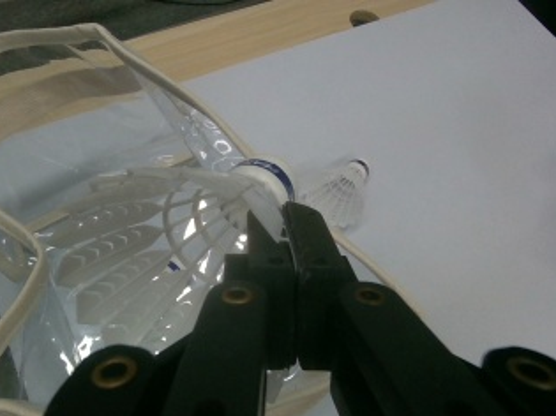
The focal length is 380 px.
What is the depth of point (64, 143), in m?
0.38
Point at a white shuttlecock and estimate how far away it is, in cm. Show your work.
Position in the image: (332, 194)
Edges: (306, 185), (362, 195)
Span in the image = √((362 − 306)² + (195 − 185)²) = 57 px
Real span ≈ 6.2 cm
Distance from the camera = focal length × real span ÷ span in the image = 380 × 6.2 ÷ 57 = 41.3 cm
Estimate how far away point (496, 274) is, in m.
0.40
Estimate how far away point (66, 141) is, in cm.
38.4
